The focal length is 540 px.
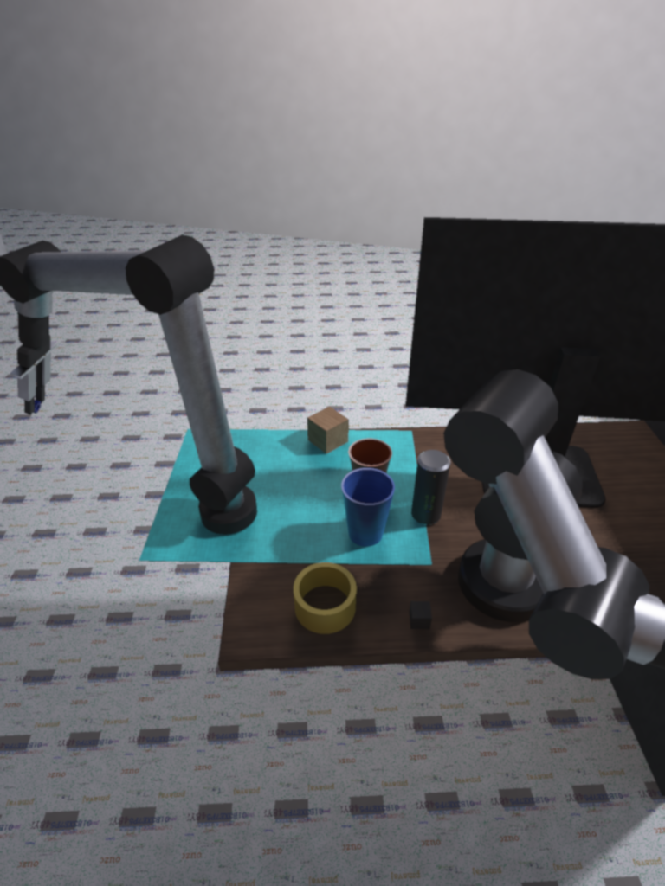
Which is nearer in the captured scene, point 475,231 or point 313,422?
point 475,231

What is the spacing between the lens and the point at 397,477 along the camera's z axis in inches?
41.34

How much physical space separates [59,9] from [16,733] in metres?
4.151

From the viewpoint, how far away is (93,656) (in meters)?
1.418

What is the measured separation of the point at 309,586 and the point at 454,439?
0.334 meters

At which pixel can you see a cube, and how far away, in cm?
[327,429], 106.8 cm

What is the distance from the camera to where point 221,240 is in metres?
3.839

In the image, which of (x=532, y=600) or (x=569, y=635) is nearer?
(x=569, y=635)

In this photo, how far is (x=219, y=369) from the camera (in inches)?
98.96

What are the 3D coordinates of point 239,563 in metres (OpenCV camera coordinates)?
(-0.153, 0.198, 0.893)

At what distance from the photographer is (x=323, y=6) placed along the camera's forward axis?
119.15 inches

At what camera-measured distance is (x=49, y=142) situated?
3.993 m

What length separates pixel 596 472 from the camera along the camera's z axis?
1060mm

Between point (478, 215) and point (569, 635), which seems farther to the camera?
point (478, 215)

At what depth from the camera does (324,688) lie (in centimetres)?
135.0

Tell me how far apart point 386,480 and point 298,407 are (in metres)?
1.416

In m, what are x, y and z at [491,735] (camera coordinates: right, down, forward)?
(0.368, 0.679, 1.262)

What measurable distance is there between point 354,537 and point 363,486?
8.7 centimetres
